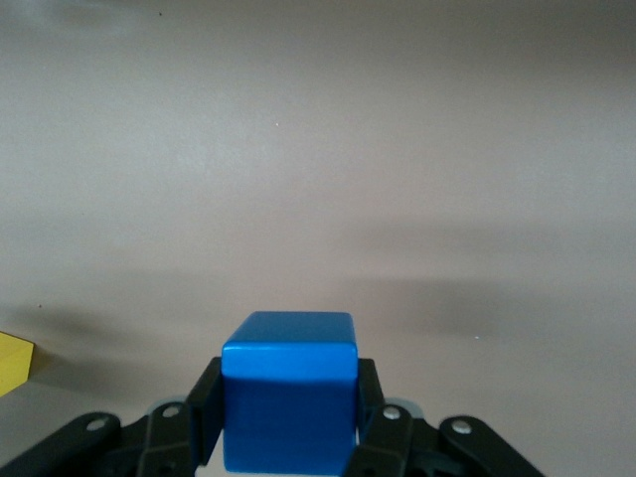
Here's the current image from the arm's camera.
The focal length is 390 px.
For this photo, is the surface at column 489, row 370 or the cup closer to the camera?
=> I don't see any cup in this image.
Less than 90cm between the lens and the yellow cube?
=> yep
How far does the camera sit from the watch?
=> No watch in view, so I can't say.
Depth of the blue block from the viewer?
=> Estimated at 13.8cm.
